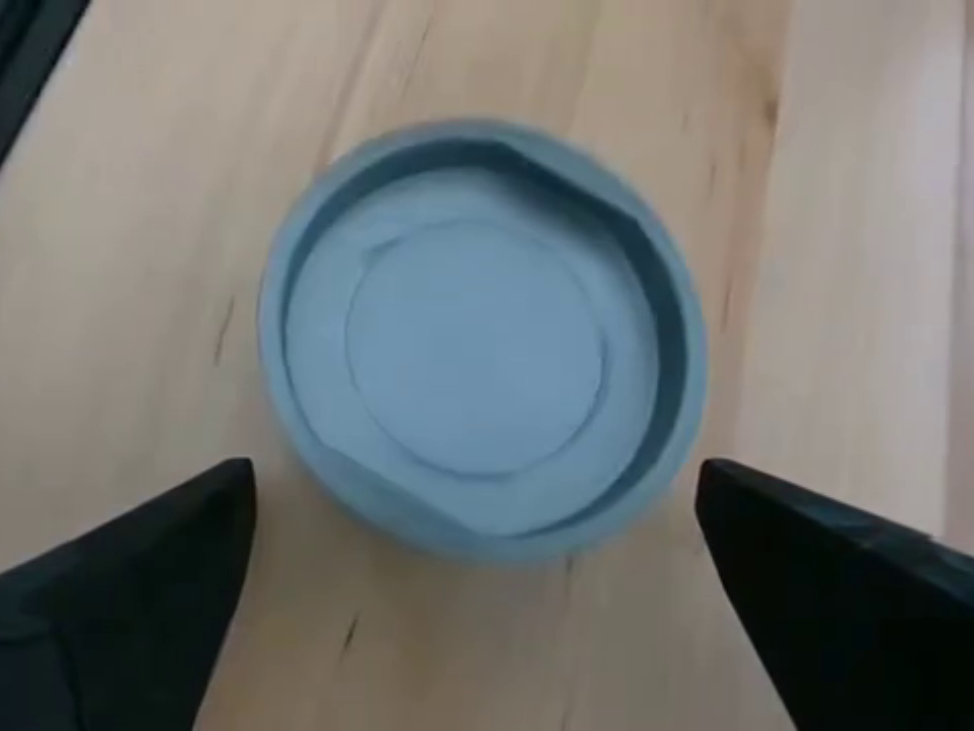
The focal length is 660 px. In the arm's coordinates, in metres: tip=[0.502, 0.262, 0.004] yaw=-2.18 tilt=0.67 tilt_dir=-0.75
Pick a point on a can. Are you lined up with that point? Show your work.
Can: pixel (479, 334)
Spot straight below the gripper: (488, 482)
Gap right in the picture ~ -0.004 m
Gap up in the picture ~ 0.020 m
Picture right, in the arm's axes = (cos(yaw), sin(yaw)) = (cos(-2.18), sin(-2.18)) = (-0.572, -0.820)
Picture up, in the arm's axes = (-sin(yaw), cos(yaw)) = (0.820, -0.572)
Move = gap right * picture right + gap up * picture up = -0.004 * (-0.572, -0.820) + 0.020 * (0.820, -0.572) = (0.019, -0.008) m
New position = tip + move = (0.502, 0.262) + (0.019, -0.008) = (0.521, 0.254) m
Distance to move = sqrt(0.019**2 + (-0.008)**2) = 0.021 m
Lined up (within 0.02 m)? 0.021 >= 0.02, so no
